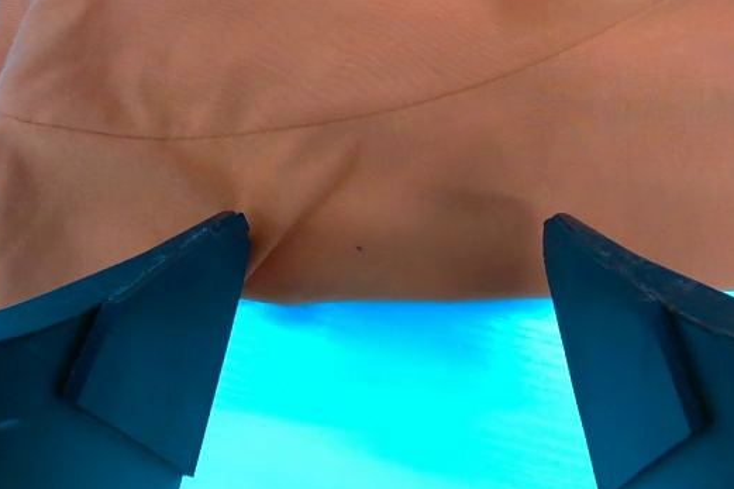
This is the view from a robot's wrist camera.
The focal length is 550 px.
**aim check on the orange cloth seen at column 395, row 40, tolerance 1 cm
(yes/no)**
No.

**How much does the wrist need to advance for the fingertips to be even with the orange cloth seen at column 395, row 40?**
4.1 cm.

